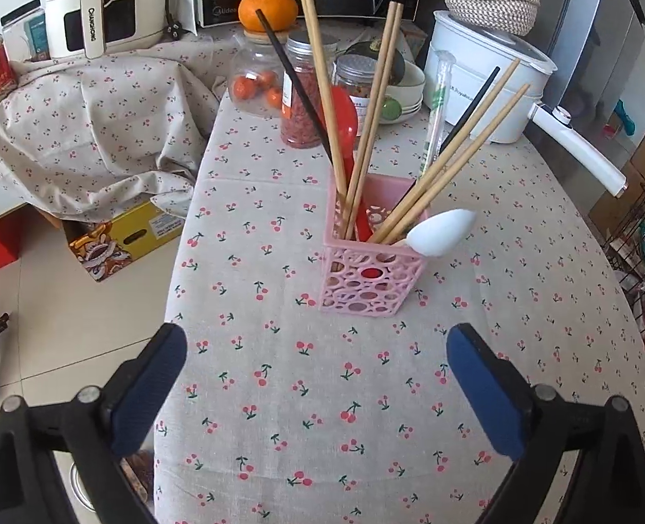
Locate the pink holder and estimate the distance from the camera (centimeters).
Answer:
(371,270), 22.1 centimeters

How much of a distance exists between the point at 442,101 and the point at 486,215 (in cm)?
22.9

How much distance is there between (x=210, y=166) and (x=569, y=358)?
0.476m

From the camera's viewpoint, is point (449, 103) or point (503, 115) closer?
point (503, 115)

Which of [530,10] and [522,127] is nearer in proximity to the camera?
[530,10]

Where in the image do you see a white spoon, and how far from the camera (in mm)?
(443,234), 161 mm

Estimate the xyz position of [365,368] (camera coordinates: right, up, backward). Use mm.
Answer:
(35, -88, -249)

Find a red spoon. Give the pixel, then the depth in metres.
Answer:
(345, 121), 0.204 metres

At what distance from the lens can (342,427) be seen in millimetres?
218

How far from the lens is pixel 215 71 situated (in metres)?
0.474

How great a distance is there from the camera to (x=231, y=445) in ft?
0.655

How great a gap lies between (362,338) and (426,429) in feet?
0.318

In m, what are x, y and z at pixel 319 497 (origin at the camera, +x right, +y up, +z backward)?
(-0.001, -0.172, -0.184)

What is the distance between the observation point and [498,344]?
0.268 m

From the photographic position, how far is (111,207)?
0.510 meters

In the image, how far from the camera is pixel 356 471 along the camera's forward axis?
19.8 cm

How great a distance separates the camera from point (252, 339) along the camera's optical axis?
0.828ft

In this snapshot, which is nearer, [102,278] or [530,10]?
[530,10]

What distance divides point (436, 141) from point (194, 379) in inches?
10.09

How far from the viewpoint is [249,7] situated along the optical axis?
0.995 ft
